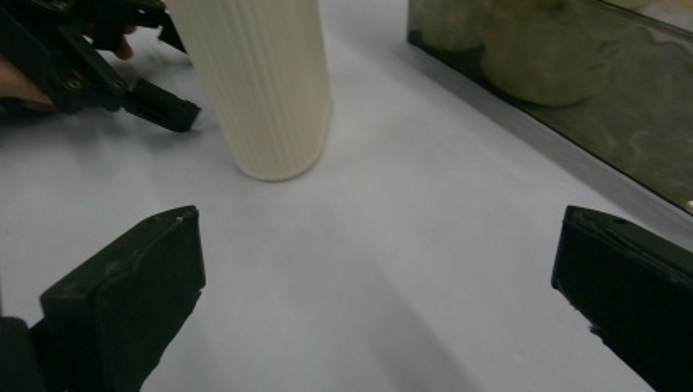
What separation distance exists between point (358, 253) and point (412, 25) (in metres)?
0.193

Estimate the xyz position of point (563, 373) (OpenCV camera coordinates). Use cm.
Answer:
(8.7, 7.1, 14.1)

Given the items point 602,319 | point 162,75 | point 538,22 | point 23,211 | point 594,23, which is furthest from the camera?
point 162,75

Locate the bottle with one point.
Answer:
(259, 80)

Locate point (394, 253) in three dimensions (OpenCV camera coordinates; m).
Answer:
(0.024, 0.029, 0.177)

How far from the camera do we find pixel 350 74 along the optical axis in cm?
27.0

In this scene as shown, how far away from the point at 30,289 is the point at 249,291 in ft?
0.376

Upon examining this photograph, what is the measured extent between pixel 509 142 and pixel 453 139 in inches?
1.31

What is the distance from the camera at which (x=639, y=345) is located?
0.211ft

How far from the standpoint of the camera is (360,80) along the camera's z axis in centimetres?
26.4

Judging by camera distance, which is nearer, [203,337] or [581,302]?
[581,302]

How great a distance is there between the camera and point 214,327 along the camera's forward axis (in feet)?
0.530

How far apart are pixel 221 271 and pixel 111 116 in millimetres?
166

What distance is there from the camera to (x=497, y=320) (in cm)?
15.5

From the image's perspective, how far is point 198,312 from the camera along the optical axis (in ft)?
0.546

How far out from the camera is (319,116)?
21.2 cm

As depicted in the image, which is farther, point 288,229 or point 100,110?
point 100,110

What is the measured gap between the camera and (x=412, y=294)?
16.4cm
